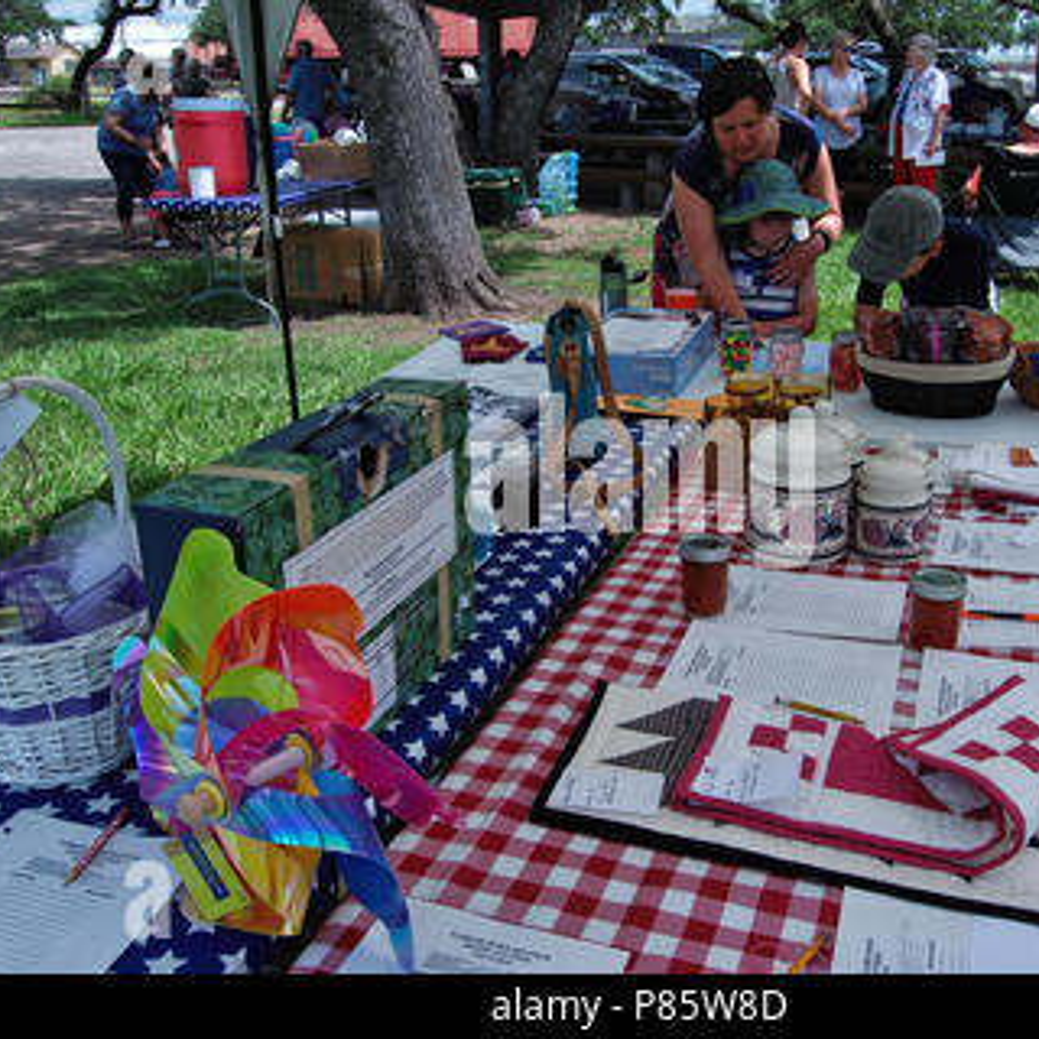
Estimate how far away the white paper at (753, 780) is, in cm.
134.9
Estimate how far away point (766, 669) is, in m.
1.646
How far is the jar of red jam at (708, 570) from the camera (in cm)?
179.6
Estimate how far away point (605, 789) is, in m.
1.361
